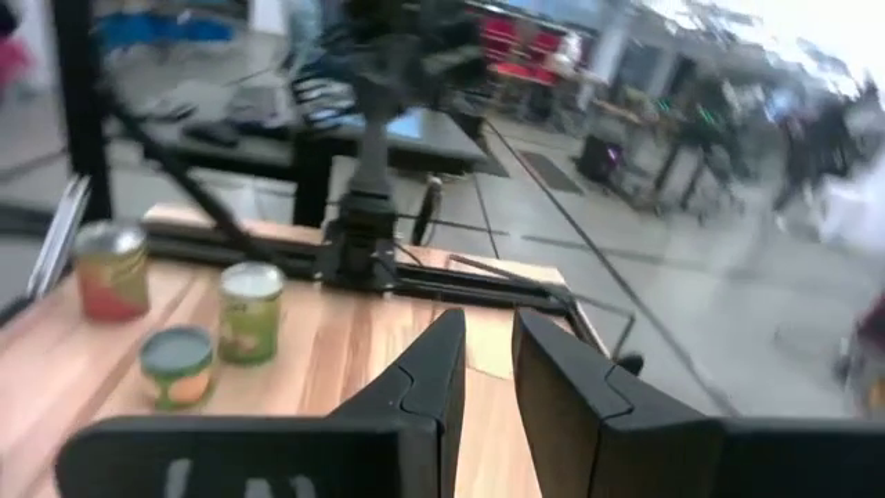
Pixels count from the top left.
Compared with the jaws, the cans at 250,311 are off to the left.
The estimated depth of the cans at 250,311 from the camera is 18.8 inches.
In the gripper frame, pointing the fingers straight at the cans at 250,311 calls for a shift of 8.7 inches to the left and 6.8 inches down.
